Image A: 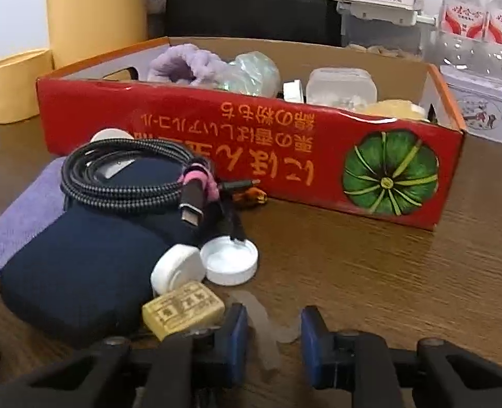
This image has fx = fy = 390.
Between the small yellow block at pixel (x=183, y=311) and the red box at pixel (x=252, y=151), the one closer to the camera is the small yellow block.
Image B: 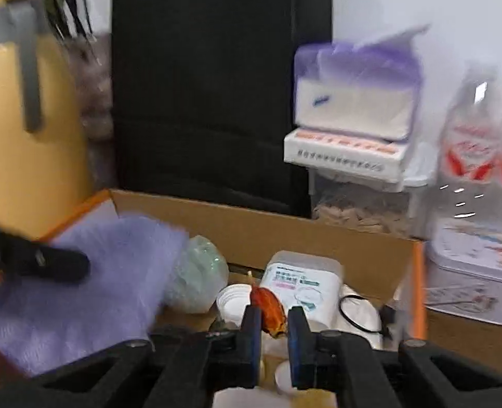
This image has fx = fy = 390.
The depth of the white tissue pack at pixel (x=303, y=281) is 28.9 centimeters.
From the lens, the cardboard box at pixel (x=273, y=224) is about 34.4 centimeters away.
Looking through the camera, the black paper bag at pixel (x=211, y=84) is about 37.4 centimeters away.
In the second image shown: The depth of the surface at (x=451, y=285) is 30.3 centimeters.
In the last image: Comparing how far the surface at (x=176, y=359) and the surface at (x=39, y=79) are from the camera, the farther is the surface at (x=39, y=79).
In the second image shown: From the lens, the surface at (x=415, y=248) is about 30.1 centimeters away.
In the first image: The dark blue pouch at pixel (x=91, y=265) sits 16.4 centimeters from the camera.
